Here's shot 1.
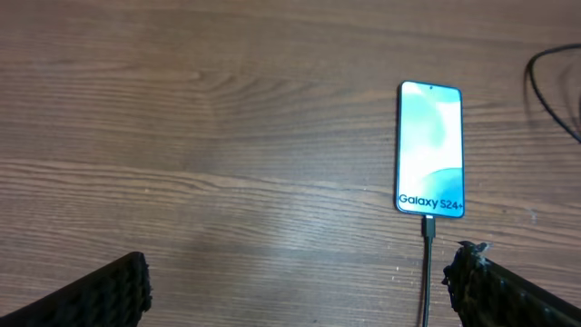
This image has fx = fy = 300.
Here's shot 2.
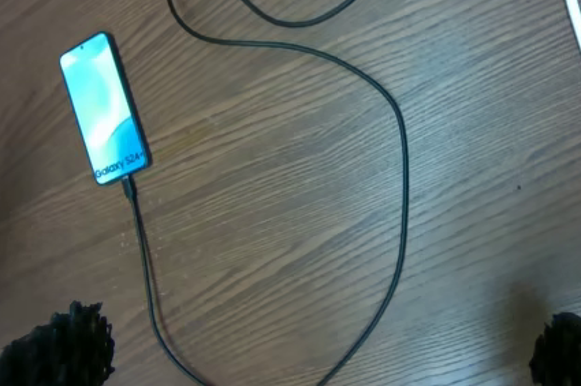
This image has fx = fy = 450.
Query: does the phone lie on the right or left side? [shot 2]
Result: left
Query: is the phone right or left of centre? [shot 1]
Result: right
